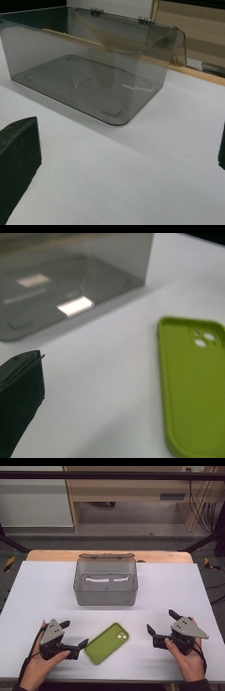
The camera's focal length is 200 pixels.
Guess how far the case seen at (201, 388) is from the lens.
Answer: That's 17.6 cm.
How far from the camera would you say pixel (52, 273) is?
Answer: Close to 19.5 cm.
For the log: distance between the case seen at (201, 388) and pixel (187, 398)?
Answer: It's about 2.0 cm.
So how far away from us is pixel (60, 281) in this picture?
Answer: The camera is 20.6 cm from pixel (60, 281).
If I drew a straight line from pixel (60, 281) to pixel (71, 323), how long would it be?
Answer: About 5.0 cm.
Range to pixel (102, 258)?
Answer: Close to 22.7 cm.
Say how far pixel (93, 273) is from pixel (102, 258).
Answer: About 1.9 cm.
